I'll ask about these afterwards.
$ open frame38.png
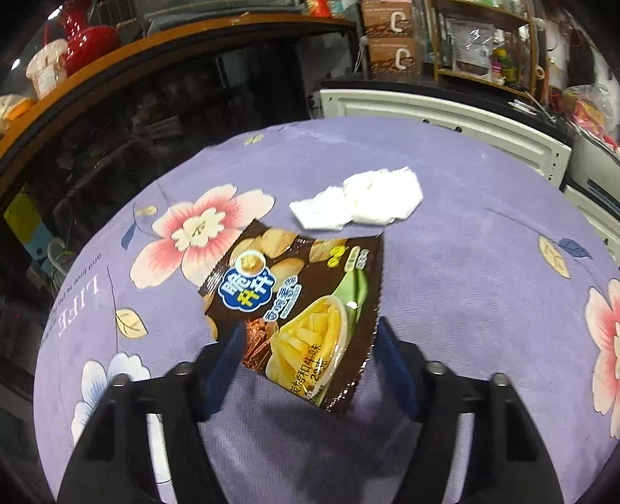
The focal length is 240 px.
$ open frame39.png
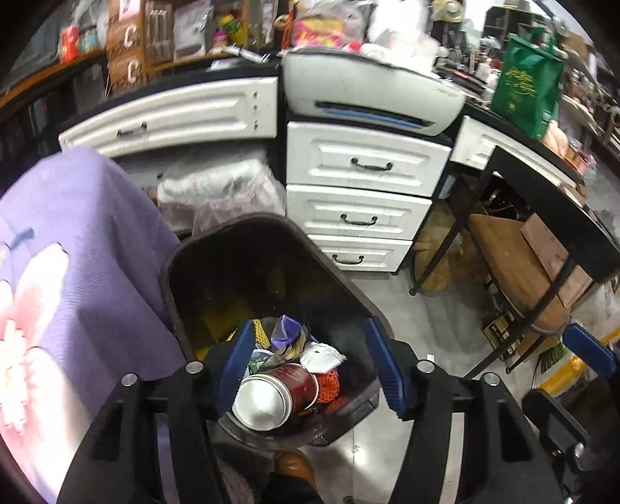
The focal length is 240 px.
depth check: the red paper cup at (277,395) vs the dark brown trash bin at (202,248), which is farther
The dark brown trash bin.
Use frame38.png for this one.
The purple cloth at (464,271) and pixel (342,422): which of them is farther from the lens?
The purple cloth at (464,271).
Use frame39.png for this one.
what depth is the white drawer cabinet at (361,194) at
Roughly 60.6 cm.
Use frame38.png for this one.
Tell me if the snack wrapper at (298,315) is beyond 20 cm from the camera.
No.
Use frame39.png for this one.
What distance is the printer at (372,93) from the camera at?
Roughly 37.4 cm.
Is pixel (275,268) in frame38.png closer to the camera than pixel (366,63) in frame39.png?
Yes.
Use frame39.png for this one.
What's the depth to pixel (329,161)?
Roughly 53.8 cm.
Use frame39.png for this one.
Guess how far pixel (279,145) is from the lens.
Roughly 54.3 cm.
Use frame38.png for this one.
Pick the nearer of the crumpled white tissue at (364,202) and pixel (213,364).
Pixel (213,364).
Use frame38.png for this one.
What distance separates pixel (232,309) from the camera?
Roughly 14.2 cm.
